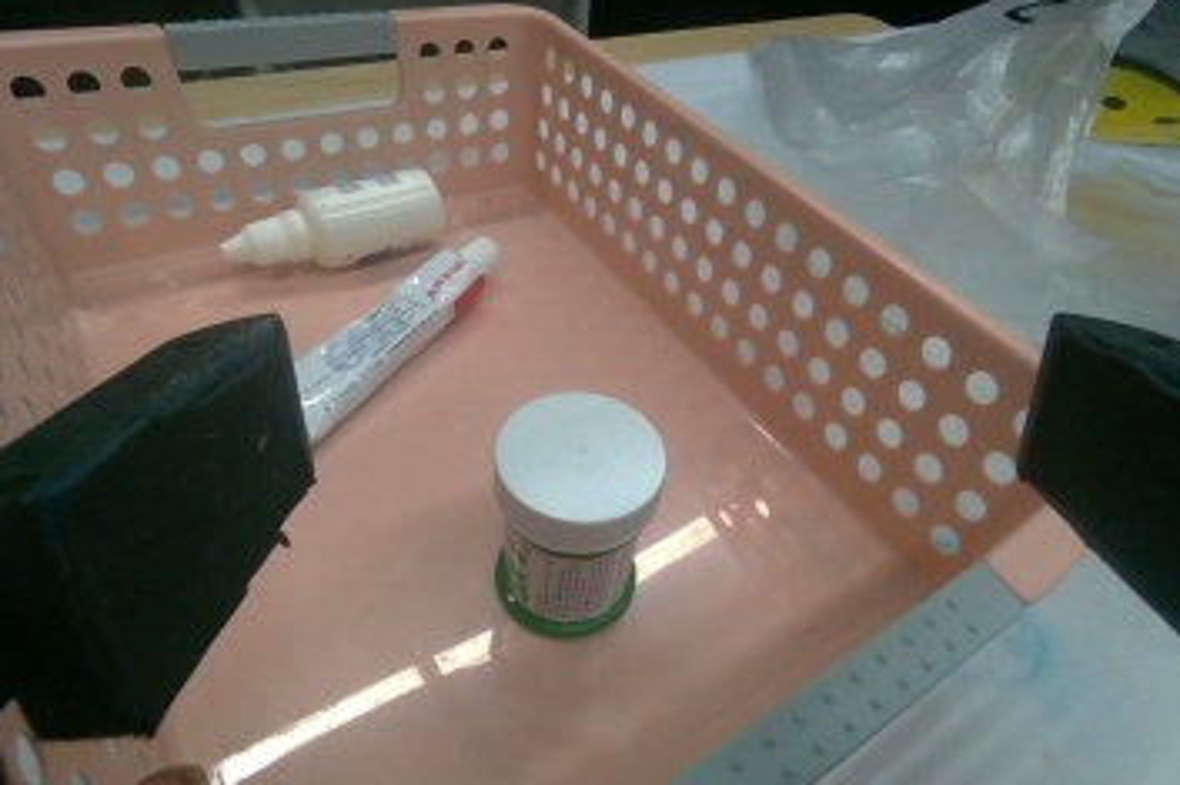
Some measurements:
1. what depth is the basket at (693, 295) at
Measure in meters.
0.273m
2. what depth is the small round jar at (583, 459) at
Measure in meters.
0.167m
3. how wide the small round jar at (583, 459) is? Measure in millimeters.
34mm
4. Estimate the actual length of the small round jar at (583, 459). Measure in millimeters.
65mm
